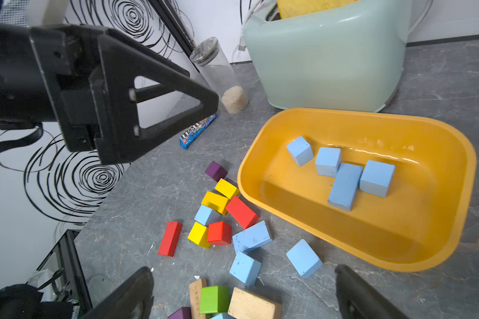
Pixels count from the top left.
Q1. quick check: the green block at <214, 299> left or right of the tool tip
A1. Left

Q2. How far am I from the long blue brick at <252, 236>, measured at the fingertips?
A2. About 8.0 in

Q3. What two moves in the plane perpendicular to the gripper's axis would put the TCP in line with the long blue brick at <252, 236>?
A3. Right: 0.5 in, down: 5.2 in

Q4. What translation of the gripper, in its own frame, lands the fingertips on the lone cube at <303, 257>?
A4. Right: 2.9 in, down: 4.2 in, forward: 3.9 in

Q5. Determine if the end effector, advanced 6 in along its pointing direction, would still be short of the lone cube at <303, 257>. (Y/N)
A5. N

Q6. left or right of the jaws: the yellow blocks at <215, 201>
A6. Left

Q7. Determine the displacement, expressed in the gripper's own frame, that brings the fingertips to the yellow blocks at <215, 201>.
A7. Left: 2.2 in, down: 5.1 in, forward: 9.2 in

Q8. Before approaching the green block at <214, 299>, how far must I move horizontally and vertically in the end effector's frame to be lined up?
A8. Left: 1.6 in, down: 7.0 in

